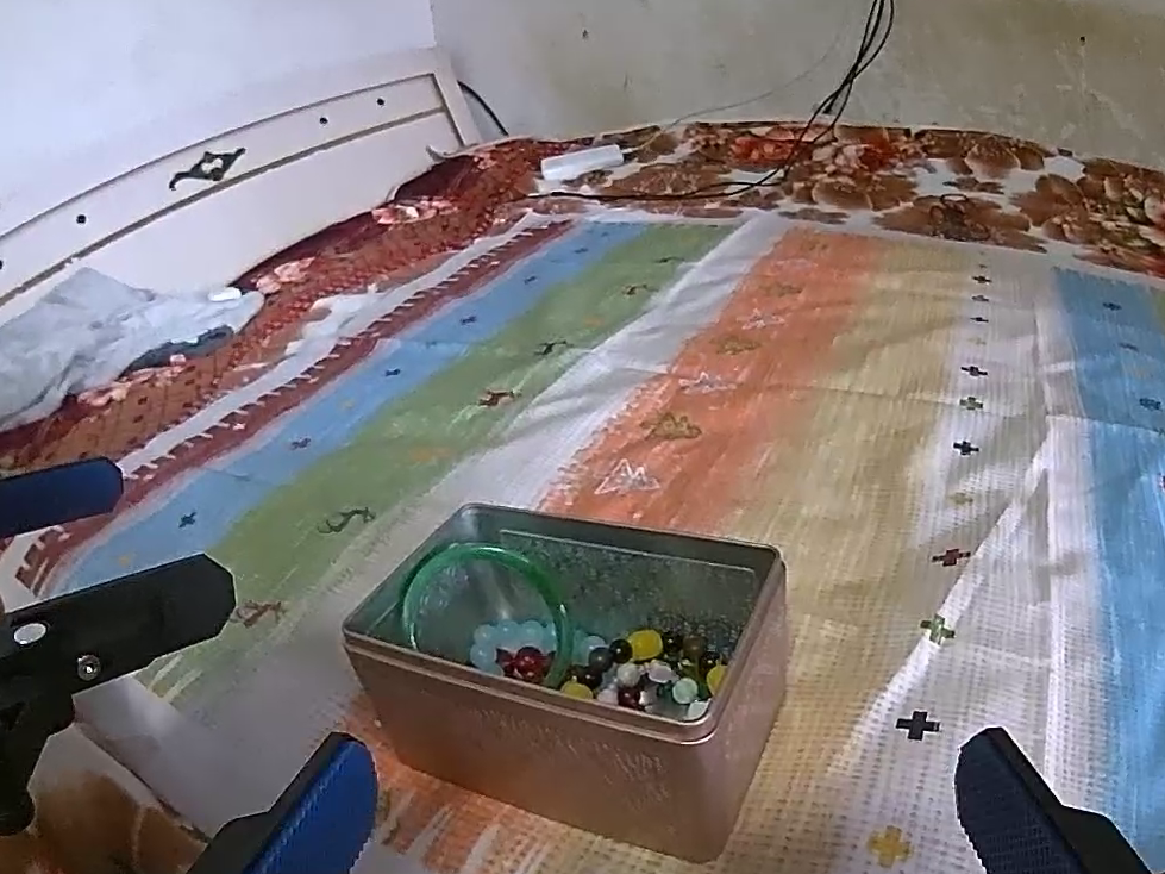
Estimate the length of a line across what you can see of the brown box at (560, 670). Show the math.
True size ≈ 11.2 cm
Endpoints: (521, 806), (604, 524)
Size in pixels = √((604 - 521)² + (806 - 524)²) = 294 px
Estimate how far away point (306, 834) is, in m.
0.082
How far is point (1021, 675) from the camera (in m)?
0.283
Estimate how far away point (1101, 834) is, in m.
0.077
